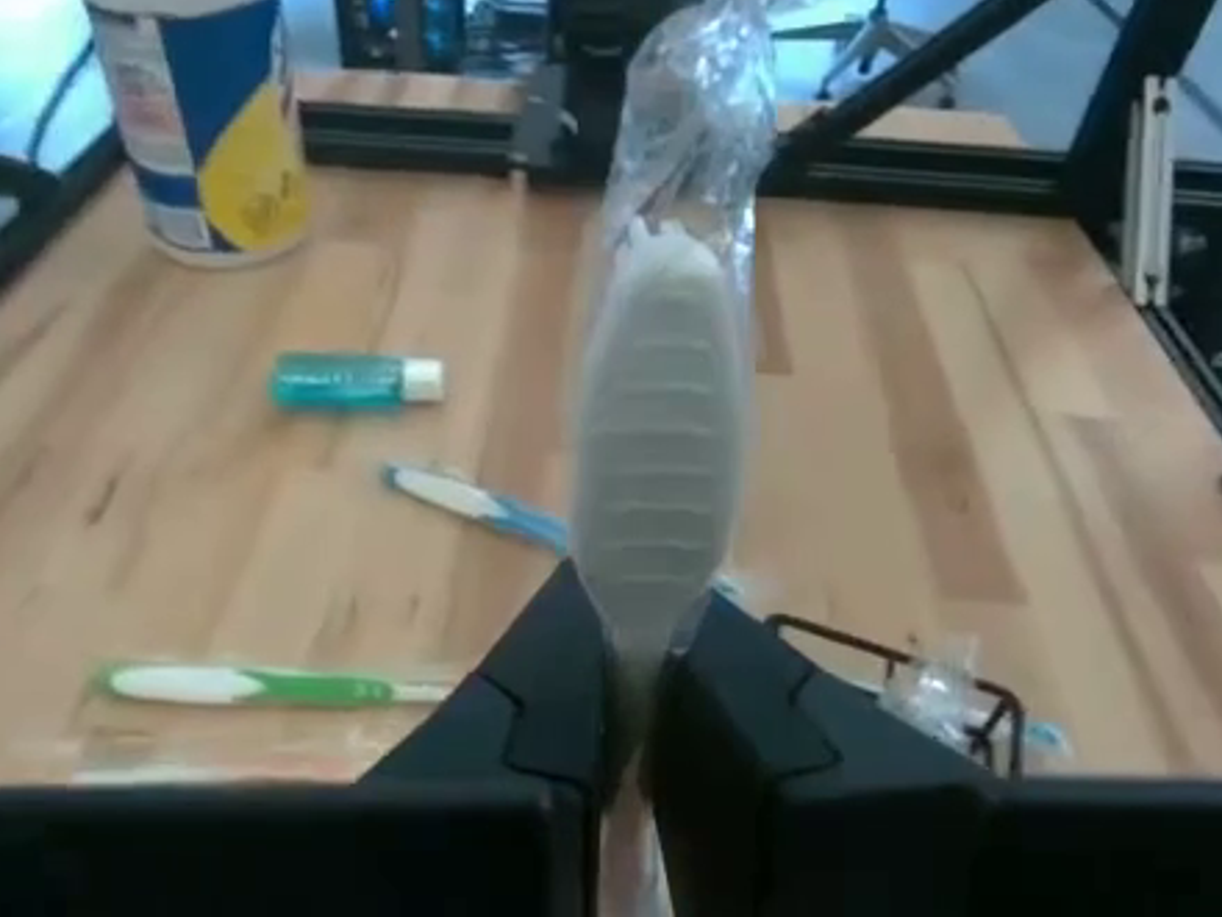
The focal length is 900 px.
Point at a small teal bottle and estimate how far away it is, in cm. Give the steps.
Position in the image: (320, 379)
Endpoints: (273, 382), (442, 382)
Apparent span = 442 − 273 = 169 px
Actual span ≈ 8.9 cm
Distance = focal length × actual span ÷ apparent span = 900 × 8.9 ÷ 169 = 47.4 cm
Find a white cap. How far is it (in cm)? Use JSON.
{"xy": [426, 379], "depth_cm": 48.1}
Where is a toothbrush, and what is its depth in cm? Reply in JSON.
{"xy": [148, 682], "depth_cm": 35.3}
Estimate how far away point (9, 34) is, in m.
3.128
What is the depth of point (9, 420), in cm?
47.4
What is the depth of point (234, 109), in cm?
51.9
